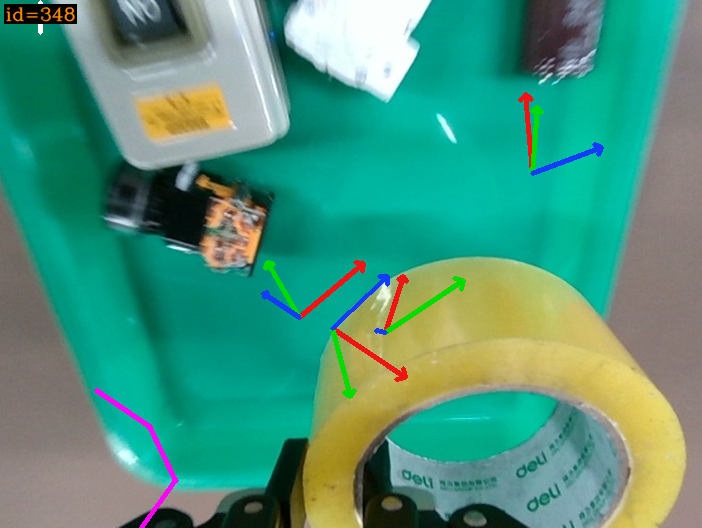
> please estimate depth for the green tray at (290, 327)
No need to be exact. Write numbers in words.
twenty-seven centimetres
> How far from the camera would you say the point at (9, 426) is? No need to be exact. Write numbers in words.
thirty-one centimetres
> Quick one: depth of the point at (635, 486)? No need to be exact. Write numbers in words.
thirteen centimetres
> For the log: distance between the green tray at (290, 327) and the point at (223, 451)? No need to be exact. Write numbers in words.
ten centimetres
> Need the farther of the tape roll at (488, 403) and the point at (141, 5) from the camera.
the tape roll at (488, 403)
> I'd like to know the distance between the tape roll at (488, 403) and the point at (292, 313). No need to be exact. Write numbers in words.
thirteen centimetres
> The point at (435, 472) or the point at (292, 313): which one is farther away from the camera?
the point at (292, 313)
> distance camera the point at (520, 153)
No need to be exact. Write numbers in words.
twenty-two centimetres
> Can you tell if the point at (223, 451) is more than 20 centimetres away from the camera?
yes
